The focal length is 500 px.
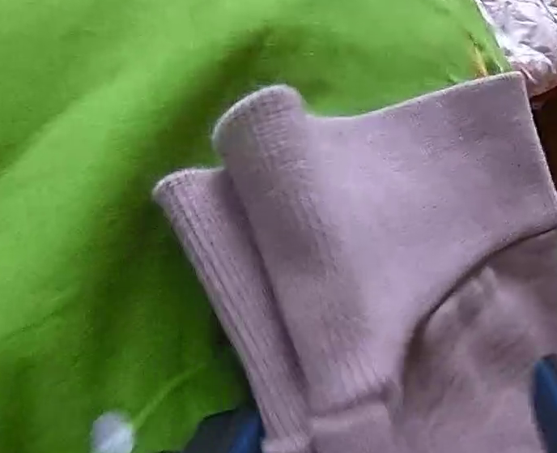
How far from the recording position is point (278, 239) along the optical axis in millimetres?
97

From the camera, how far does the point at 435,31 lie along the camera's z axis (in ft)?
0.69

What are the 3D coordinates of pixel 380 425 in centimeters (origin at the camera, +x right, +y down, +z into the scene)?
(1.7, 3.6, 8.6)

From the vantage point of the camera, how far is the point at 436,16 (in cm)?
21.9

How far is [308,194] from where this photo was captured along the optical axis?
3.81 inches

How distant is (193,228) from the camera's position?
95 millimetres

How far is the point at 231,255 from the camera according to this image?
0.316 feet

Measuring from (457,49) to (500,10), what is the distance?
0.81 m

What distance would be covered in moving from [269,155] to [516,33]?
97.9 cm

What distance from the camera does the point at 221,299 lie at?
9.4 centimetres

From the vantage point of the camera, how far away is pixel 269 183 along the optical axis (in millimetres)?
97

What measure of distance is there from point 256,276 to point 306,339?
1.6 cm

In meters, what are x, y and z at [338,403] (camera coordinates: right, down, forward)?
(0.010, 0.033, 0.088)

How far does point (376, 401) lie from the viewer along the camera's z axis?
88 mm

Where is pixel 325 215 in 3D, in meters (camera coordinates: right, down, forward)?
(0.009, -0.002, 0.097)
